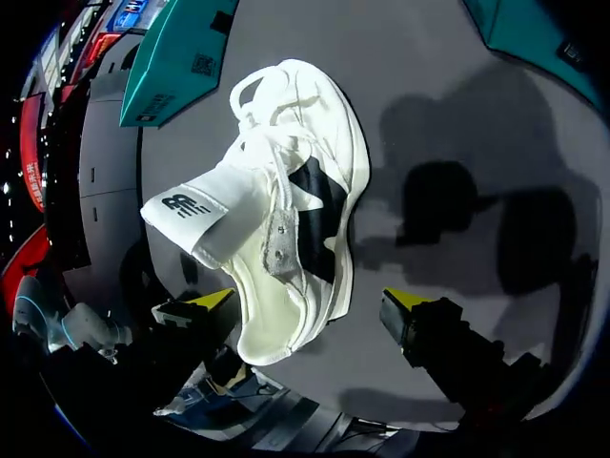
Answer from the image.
The surface at (301, 165) lies at roughly 13.9 centimeters from the camera.
How much farther the surface at (179, 136) is than the surface at (205, 315) from the camera: 30.2 centimeters.
The distance from the camera to the surface at (257, 292) is 17.4 centimeters.
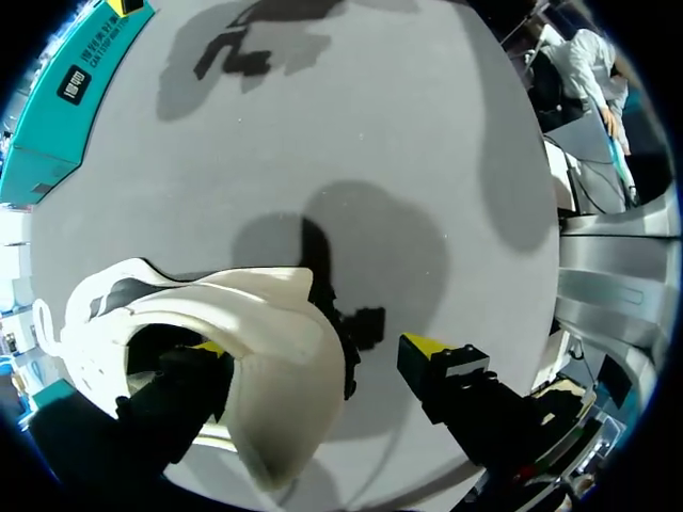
The surface at (459, 376) lies at roughly 6.4 centimeters from the camera.
The distance from the camera to the surface at (506, 333) is 17.2 centimeters.
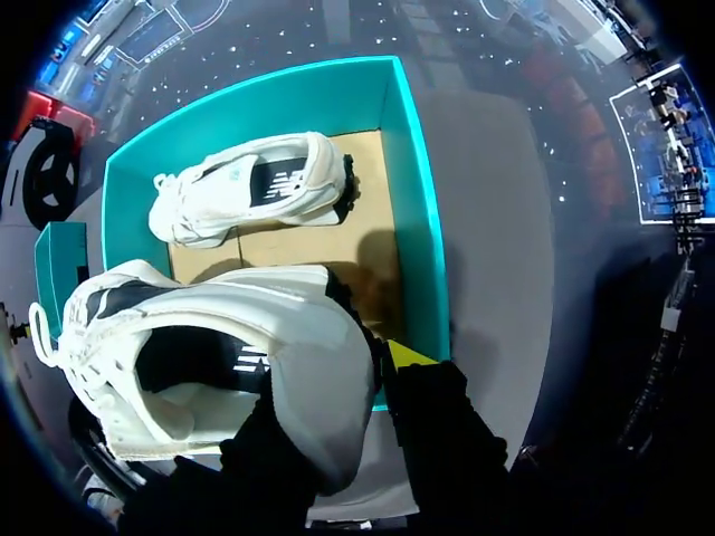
The surface at (322, 144) lies at roughly 16.7 centimeters from the camera.
The distance from the camera to the surface at (509, 160) is 30.3 centimeters.
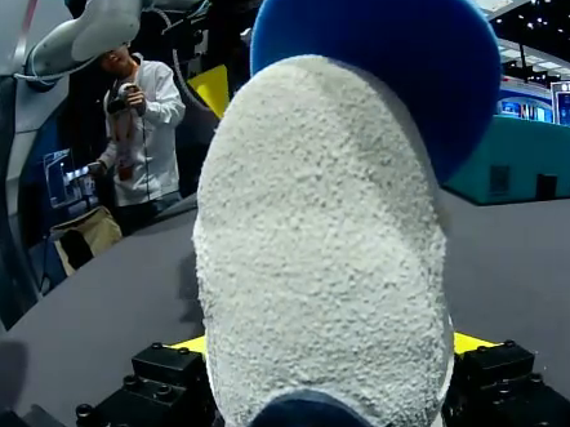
The surface at (169, 241) lies at roughly 38.2 centimeters from the camera.
The distance from the camera to the surface at (539, 236) is 20.6 centimeters.
